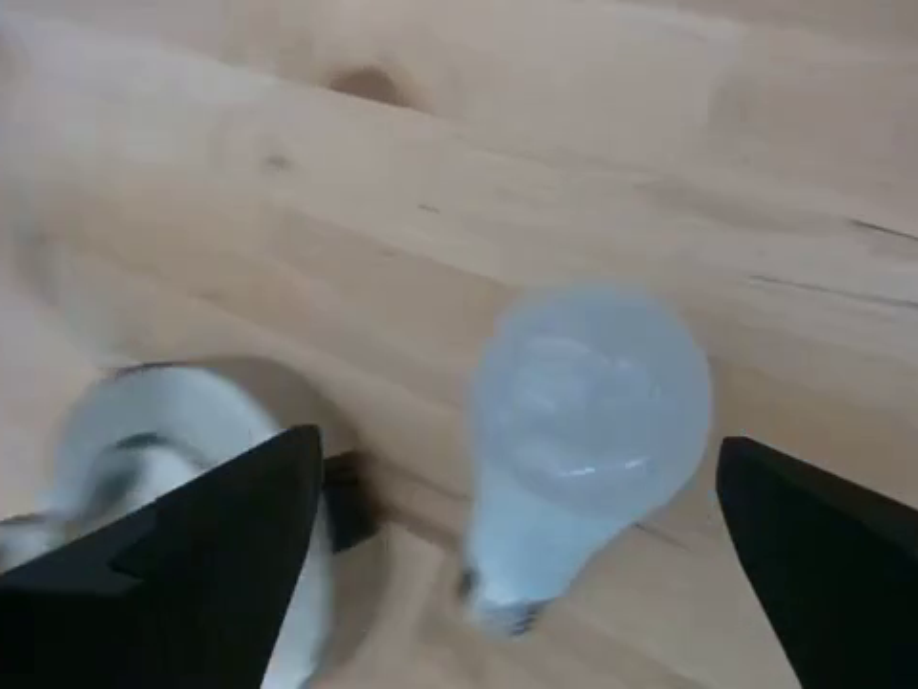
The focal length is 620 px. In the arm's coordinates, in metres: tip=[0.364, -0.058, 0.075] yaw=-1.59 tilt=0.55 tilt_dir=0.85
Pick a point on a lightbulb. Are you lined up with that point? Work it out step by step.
Lightbulb: at (588, 431)
Where the gripper would land: (572, 429)
Gap right in the picture ≈ 0.004 m
Gap up in the picture ≈ 0.000 m
Picture right, in the arm's axes = (cos(yaw), sin(yaw)) = (cos(-1.59), sin(-1.59)) = (-0.019, -1.000)
Picture up, in the arm's axes = (-sin(yaw), cos(yaw)) = (1.000, -0.019)
Move = gap right × picture right + gap up × picture up = 0.004 × (-0.019, -1.000) + 0.000 × (1.000, -0.019) = (0.000, -0.004) m
Goal = tip + move = (0.364, -0.058) + (0.000, -0.004) = (0.364, -0.062) m
Length of the move = √(0.000² + (-0.004)²) = 0.004 m
Lined up (within 0.02 m)? 0.004 < 0.02, so yes
